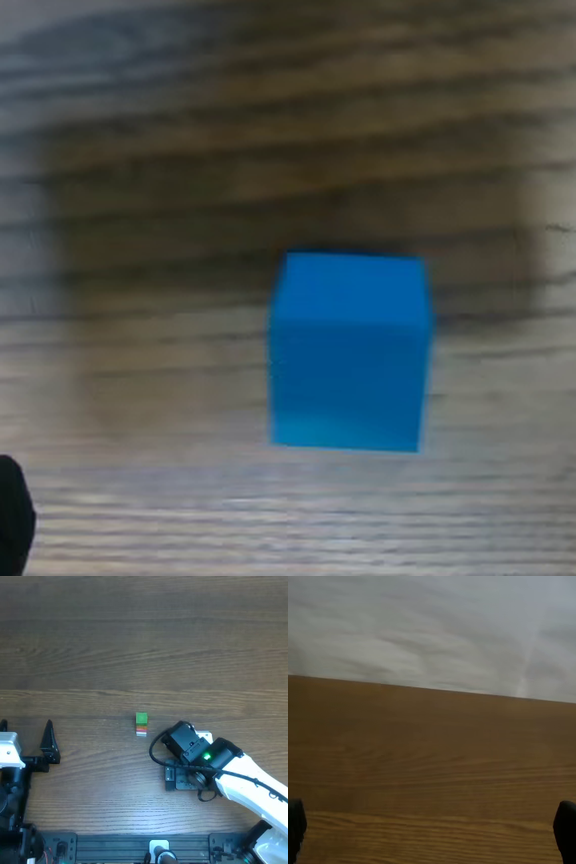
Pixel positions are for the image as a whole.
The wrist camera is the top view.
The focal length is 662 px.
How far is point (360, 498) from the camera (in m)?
0.159
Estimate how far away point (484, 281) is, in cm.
13.3
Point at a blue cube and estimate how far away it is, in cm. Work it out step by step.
Location: (350, 354)
Edge pixels: (268, 348), (430, 354)
Span in the image = sqrt((430 - 268)^2 + (354 - 348)^2) = 162 px
Actual span ≈ 2.6 cm
Distance from the camera = focal length * actual span / span in the image = 662 * 2.6 / 162 = 10.6 cm
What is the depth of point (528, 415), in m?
0.147
